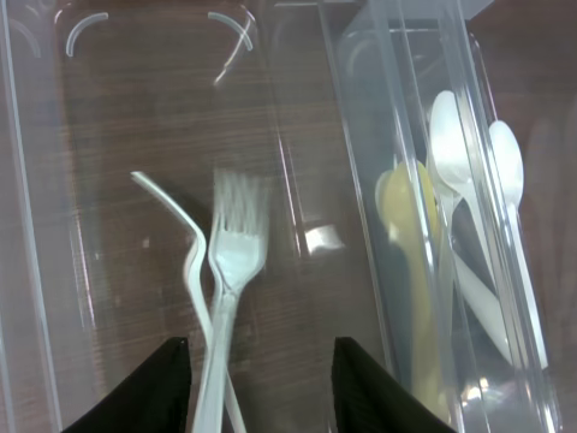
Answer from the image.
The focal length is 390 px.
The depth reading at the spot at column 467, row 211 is 9.9 inches.
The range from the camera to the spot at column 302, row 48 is 9.4 inches.
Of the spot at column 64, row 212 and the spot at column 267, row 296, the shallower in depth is the spot at column 64, row 212.
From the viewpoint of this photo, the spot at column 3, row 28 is 7.3 inches away.
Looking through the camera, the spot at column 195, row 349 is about 7.9 inches away.
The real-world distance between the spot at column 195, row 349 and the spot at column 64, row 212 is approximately 3.8 inches.
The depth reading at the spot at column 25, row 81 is 7.3 inches.
